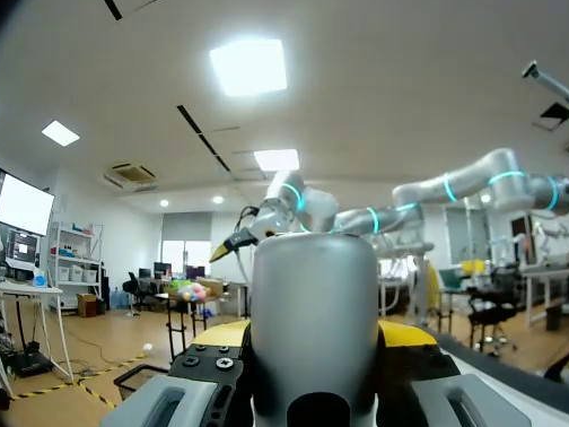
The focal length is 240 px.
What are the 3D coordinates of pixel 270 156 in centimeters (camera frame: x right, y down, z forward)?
(-21.6, -82.3, 340.3)

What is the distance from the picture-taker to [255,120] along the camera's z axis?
2581 millimetres

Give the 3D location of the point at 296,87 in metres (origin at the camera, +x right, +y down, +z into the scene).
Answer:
(0.079, -1.198, 2.055)

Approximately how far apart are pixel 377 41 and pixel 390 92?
2.219 ft

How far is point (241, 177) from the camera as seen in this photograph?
13.658 ft

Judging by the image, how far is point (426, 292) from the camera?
6.117 ft

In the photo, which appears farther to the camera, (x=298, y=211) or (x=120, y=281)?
(x=120, y=281)

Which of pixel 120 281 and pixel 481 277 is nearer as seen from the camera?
pixel 481 277

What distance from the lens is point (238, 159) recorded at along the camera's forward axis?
11.559 ft

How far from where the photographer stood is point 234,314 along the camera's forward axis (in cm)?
481.9

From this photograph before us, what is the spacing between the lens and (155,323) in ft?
11.310

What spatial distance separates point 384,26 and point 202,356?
2017mm

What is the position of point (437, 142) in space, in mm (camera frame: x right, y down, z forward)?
(2082, -1013, 2723)

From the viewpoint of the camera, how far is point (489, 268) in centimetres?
351.4

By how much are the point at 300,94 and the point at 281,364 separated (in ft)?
7.946

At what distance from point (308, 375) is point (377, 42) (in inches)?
81.92

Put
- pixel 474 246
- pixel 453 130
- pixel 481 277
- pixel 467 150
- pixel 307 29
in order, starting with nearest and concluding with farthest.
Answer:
1. pixel 307 29
2. pixel 453 130
3. pixel 467 150
4. pixel 481 277
5. pixel 474 246

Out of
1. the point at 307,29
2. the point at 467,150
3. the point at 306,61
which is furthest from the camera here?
the point at 467,150

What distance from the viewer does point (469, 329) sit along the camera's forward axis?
212.4 centimetres

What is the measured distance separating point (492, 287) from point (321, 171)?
3.050 meters

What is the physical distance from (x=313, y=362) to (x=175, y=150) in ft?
11.691

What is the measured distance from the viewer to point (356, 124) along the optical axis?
260.5 cm

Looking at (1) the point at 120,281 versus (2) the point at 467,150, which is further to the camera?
(1) the point at 120,281
